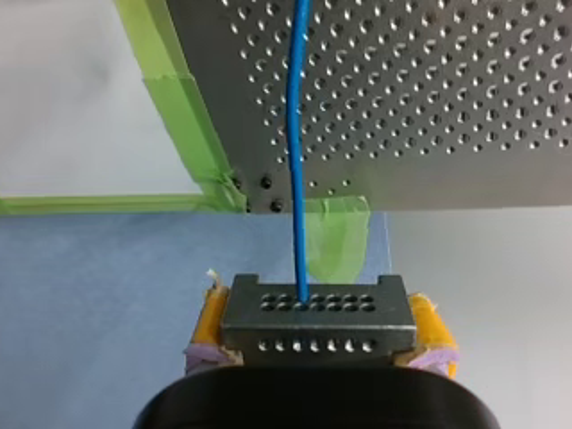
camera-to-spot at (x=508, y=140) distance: 39.9 centimetres
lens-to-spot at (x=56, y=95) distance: 47.1 centimetres
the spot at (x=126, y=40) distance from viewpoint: 41.0 centimetres
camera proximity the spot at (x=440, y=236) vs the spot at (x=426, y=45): the spot at (x=426, y=45)
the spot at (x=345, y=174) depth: 45.9 centimetres
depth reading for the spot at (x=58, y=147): 51.7 centimetres
